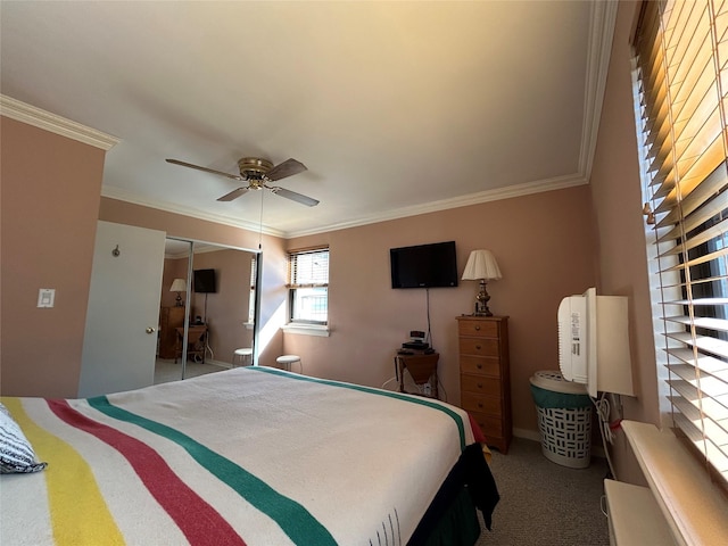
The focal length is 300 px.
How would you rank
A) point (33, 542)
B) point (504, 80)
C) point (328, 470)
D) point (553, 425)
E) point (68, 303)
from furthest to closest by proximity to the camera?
point (553, 425)
point (68, 303)
point (504, 80)
point (328, 470)
point (33, 542)

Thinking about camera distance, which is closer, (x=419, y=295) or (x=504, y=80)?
(x=504, y=80)

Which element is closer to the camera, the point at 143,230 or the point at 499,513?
the point at 499,513

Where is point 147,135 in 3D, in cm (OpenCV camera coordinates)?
(-152, -96, 208)

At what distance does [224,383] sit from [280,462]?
1.14m

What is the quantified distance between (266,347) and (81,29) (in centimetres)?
382

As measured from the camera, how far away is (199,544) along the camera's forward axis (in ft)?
2.13

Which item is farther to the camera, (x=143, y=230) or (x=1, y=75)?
(x=143, y=230)

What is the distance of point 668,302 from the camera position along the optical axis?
0.86 metres

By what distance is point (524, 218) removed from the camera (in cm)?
290

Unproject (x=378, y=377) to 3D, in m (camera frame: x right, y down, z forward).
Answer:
(0.18, 1.29, 3.67)

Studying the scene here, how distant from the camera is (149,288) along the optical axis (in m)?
3.04

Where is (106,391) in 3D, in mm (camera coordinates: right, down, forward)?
(-2353, 1086, 2707)

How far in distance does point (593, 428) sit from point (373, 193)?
2.87 m

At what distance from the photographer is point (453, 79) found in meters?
1.56

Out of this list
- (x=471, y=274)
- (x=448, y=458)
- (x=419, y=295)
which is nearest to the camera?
(x=448, y=458)

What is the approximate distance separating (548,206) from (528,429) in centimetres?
210

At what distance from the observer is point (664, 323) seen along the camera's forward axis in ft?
2.91

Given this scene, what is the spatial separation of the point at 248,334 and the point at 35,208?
2.72m

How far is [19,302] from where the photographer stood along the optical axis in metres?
1.78

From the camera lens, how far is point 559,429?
7.54ft

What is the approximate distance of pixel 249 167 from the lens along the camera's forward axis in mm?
2316

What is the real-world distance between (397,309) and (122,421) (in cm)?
273
